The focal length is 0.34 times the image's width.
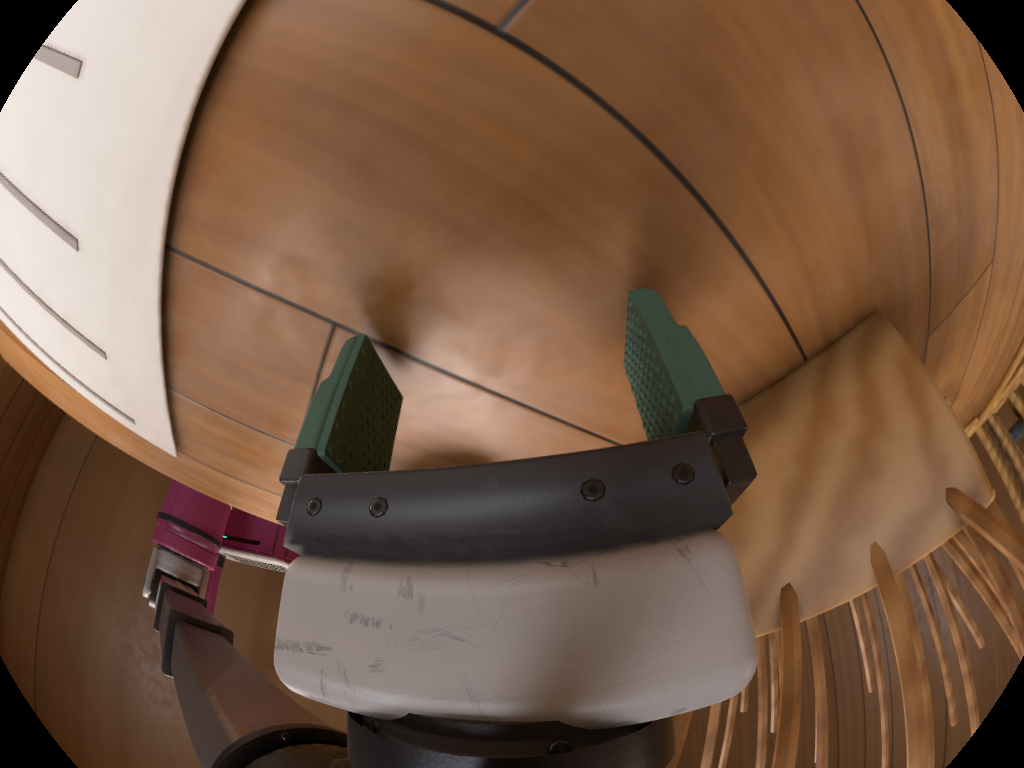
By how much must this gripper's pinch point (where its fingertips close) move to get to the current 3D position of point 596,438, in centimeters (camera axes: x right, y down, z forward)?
(5.3, 4.5, 6.7)

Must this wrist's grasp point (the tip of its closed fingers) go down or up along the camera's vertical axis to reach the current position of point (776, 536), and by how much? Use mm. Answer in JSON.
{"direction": "down", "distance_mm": 89}

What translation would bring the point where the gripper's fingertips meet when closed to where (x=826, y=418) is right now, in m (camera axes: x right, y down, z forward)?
(0.169, 0.031, -0.001)

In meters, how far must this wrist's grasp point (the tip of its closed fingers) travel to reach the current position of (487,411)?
0.053

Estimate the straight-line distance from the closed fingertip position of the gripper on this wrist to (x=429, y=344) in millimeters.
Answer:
32

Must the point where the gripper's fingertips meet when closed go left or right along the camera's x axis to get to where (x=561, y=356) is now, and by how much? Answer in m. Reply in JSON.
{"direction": "right", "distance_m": 0.025}

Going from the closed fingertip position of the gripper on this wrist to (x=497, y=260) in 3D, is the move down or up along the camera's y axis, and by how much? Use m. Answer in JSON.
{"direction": "up", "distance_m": 0.029}

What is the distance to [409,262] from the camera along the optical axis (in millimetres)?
113

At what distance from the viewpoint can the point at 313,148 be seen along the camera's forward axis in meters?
0.078

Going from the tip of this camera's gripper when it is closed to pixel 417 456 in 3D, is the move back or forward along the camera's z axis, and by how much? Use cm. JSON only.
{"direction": "forward", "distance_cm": 7.7}

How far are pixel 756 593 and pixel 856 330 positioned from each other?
15.3cm

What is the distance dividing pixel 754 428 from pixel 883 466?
0.264 ft

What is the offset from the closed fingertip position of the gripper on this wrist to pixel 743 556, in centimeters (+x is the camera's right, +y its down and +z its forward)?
(12.2, 10.1, 0.5)

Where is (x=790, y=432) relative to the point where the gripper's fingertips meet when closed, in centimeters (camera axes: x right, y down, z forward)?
(15.3, 3.9, 1.4)

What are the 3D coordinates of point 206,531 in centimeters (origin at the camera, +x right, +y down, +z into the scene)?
(-85.1, 41.1, 64.7)

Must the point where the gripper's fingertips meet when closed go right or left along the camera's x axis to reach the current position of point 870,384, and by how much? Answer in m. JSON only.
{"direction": "right", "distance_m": 0.191}

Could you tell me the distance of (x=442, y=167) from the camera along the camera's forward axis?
0.089 metres

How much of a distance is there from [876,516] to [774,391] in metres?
0.094

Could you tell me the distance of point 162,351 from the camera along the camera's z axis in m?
0.124

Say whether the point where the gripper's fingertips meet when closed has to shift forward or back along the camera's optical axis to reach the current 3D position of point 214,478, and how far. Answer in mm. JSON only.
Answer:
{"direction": "forward", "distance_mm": 121}
